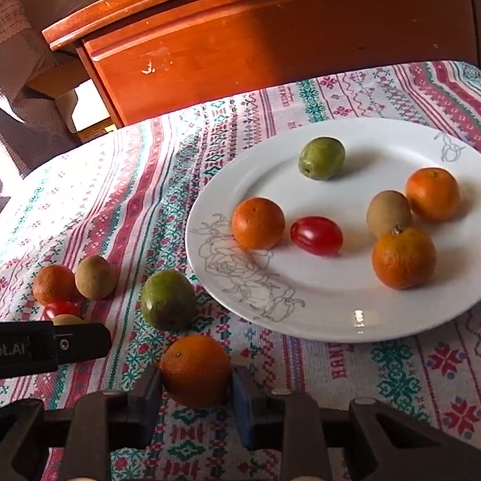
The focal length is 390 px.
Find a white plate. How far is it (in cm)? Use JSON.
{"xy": [289, 290], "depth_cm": 18.6}
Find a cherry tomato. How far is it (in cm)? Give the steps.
Position in the image: (318, 237)
Opposite edges: (316, 216), (316, 255)
Size in the image = 255 − 216 = 39 px
Actual size ≈ 2.0 cm
Distance = focal length × actual size ÷ size in the image = 390 × 2.0 ÷ 39 = 20.0 cm
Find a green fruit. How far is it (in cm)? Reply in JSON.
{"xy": [324, 155], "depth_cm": 22.8}
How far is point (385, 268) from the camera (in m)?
0.16
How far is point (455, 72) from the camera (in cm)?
28.5
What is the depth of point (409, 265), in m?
0.15
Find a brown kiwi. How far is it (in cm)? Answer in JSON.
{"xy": [390, 208], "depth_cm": 17.6}
